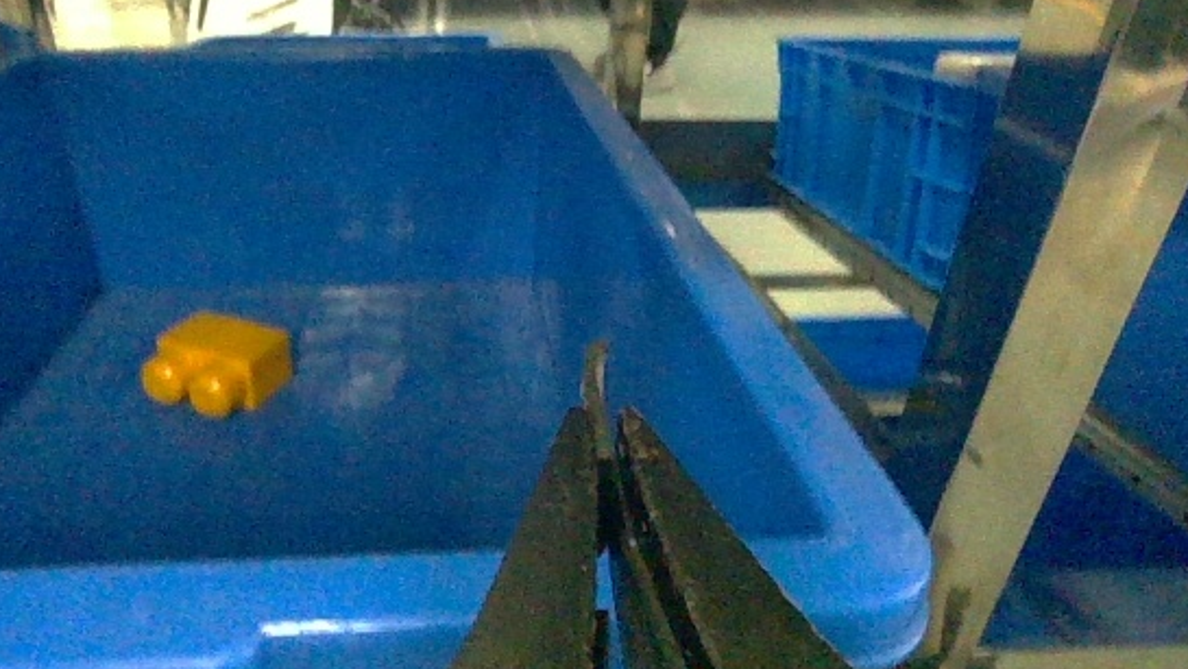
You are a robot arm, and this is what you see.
The true width of the yellow block at <216, 360> is 72 millimeters.
The yellow block at <216, 360> lies at a distance from the blue bin at <349, 619> of about 380 millimeters.
